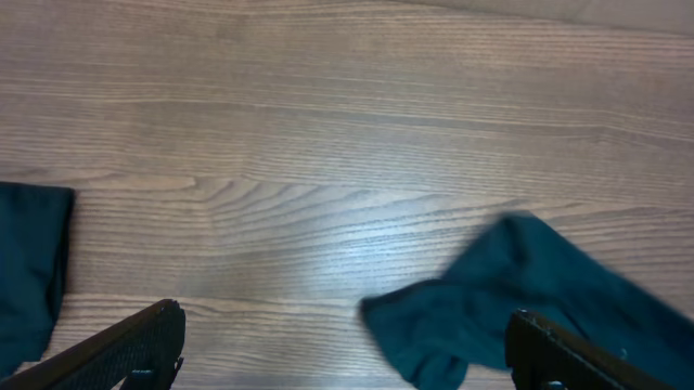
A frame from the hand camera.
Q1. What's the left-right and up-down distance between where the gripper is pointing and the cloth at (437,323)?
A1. Shift 9.1 centimetres to the right and 20.1 centimetres down.

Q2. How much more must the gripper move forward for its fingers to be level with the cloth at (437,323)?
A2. 19.3 centimetres or so.

